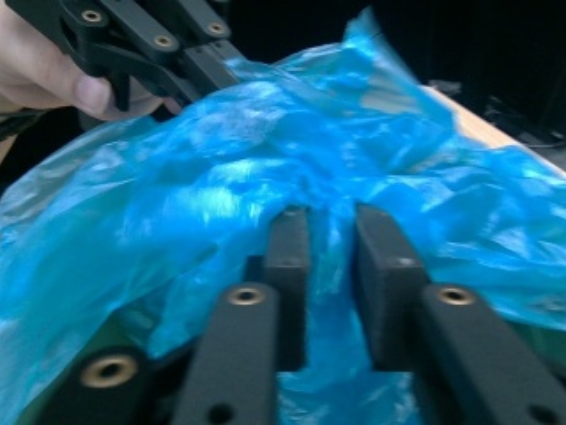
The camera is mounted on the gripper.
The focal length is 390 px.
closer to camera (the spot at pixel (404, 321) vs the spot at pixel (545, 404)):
The spot at pixel (545, 404)
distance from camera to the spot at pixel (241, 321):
0.062 m
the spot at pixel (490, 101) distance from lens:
1.429 m
